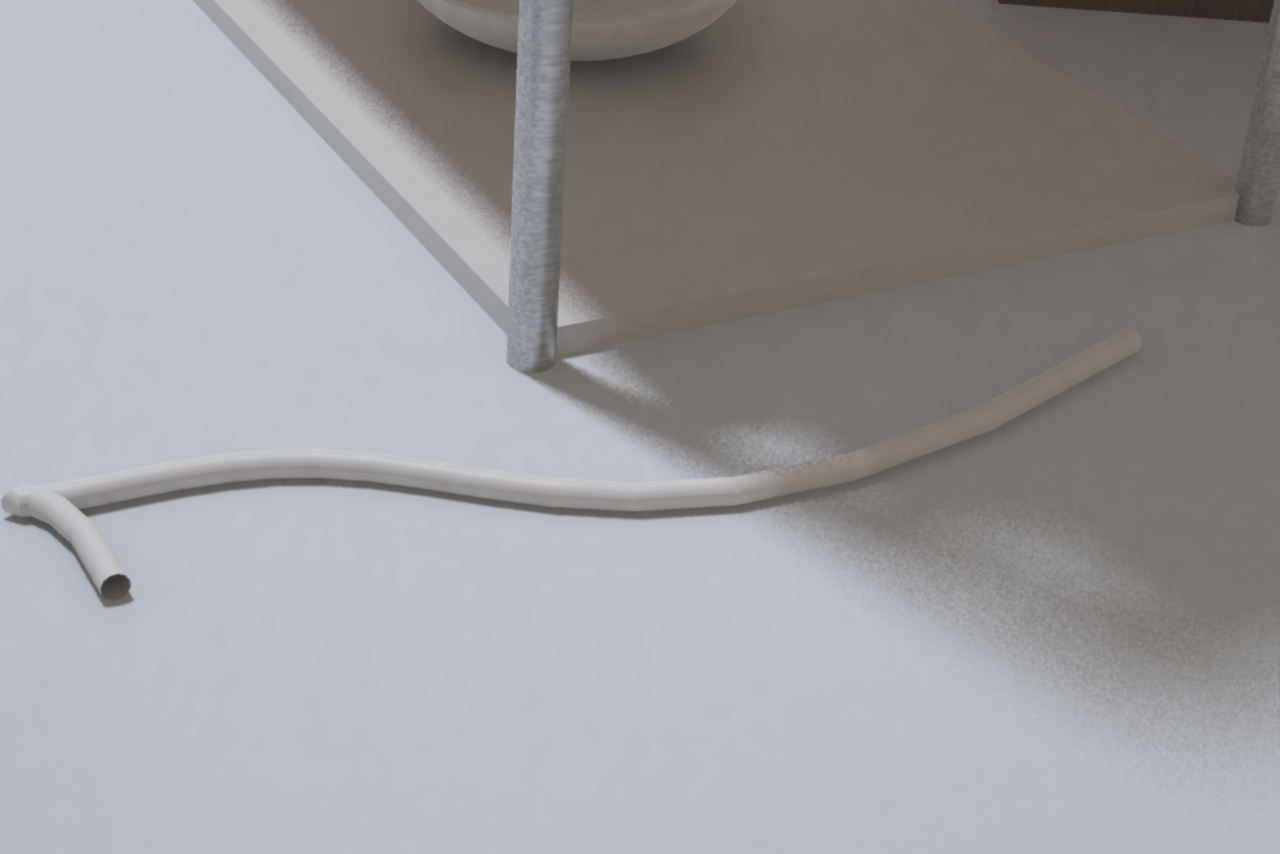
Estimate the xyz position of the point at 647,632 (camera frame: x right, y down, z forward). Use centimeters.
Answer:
(0.2, 4.1, 46.6)

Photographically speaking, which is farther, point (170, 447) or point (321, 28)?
point (321, 28)

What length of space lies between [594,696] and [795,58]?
32.0cm

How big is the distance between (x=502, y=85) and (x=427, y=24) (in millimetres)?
52

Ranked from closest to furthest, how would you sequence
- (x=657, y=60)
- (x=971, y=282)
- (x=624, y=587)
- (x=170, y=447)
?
(x=624, y=587), (x=170, y=447), (x=971, y=282), (x=657, y=60)

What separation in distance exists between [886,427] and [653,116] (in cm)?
16.6

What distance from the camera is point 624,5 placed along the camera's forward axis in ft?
2.41

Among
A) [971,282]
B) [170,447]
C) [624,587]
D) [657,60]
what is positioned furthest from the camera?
[657,60]

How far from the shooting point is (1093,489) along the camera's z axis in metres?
0.52

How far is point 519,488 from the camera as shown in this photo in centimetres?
50.0

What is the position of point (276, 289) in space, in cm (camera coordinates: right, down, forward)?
(-9.1, -3.4, 58.2)

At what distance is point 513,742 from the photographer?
17.06 inches

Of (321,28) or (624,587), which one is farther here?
(321,28)

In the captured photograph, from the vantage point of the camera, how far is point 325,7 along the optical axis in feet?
2.39

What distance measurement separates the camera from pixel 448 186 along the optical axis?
2.037 feet

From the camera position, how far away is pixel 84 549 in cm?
47.0

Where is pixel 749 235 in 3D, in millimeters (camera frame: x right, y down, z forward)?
(29, -50, 606)

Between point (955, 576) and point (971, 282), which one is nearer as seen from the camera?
point (955, 576)

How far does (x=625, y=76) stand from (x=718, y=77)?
2.8 centimetres

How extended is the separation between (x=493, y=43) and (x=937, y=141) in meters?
0.13

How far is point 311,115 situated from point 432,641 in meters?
0.25

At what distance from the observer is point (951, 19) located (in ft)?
2.47

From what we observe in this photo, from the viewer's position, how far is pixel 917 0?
766 millimetres
